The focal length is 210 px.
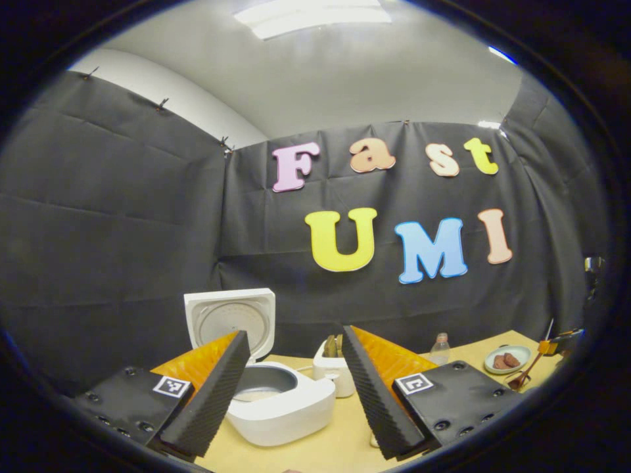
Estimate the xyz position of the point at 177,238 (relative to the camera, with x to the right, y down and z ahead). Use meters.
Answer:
(-0.699, 0.007, 0.899)

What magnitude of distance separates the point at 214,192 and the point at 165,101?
31.43 inches

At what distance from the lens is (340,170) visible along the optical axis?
106.8cm

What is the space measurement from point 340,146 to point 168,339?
4.837ft

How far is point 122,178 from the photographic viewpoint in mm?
607

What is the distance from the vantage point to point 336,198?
1.037 metres

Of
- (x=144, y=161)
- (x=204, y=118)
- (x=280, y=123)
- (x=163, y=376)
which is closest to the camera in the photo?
(x=163, y=376)

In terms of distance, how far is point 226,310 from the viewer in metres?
0.477

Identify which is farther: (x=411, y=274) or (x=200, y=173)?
(x=200, y=173)

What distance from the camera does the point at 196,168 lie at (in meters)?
1.083

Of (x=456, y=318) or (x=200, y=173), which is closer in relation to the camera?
(x=456, y=318)

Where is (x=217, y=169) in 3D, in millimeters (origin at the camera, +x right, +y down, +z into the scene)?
(-659, -528, 1263)

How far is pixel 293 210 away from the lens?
1084mm

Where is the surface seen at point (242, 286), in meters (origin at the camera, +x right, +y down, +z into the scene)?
(-0.389, 0.308, 1.045)

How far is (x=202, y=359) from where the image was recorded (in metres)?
0.089

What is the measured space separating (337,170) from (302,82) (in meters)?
1.909

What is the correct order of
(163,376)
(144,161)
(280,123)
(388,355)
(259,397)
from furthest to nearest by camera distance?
(280,123) > (144,161) > (259,397) > (388,355) > (163,376)

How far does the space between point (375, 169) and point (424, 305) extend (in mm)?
784

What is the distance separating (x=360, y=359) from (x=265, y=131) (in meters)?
3.515

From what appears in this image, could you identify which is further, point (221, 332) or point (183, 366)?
point (221, 332)

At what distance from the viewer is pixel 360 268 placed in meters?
0.929

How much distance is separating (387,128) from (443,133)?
1.182ft

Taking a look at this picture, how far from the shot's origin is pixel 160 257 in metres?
0.783
